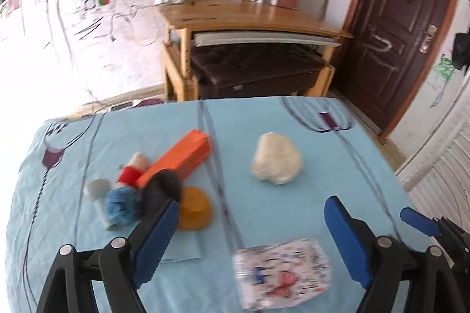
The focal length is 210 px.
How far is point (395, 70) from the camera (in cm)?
130.9
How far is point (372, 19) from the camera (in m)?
1.299
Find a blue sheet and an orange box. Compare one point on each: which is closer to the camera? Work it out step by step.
Blue sheet: pixel (190, 296), depth ≈ 13.4 cm
Orange box: pixel (188, 153), depth ≈ 20.9 cm
Depths: 13.4 < 20.9
Closer: blue sheet
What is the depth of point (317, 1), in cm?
152.1
